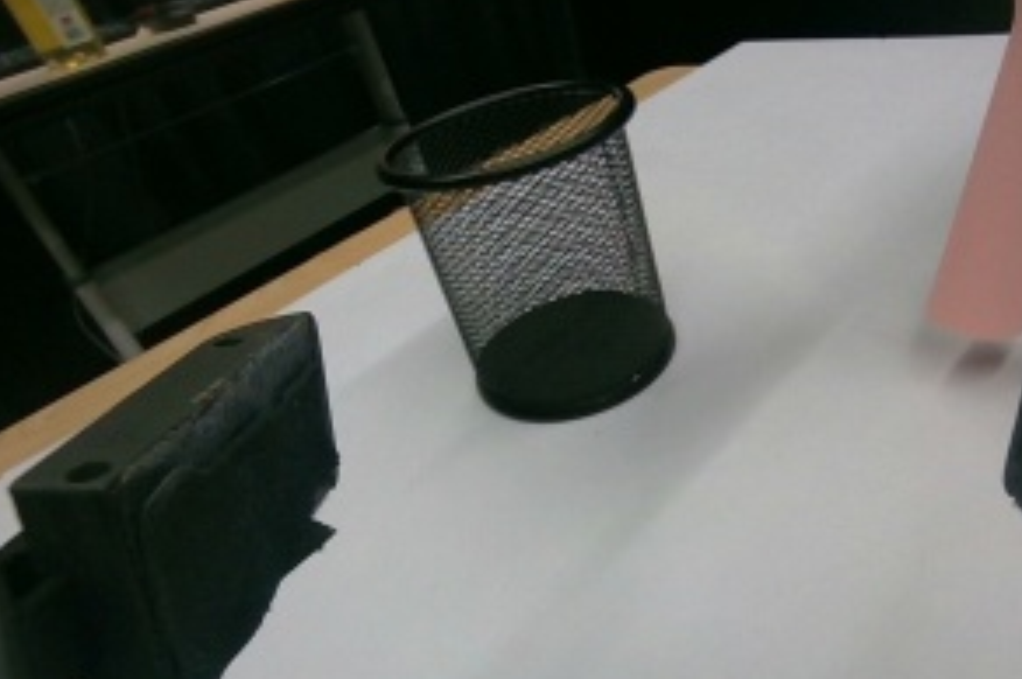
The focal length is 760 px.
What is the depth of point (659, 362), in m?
0.293
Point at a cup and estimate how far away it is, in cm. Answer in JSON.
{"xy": [547, 253], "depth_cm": 24.6}
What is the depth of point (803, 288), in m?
0.322
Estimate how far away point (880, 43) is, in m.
0.573
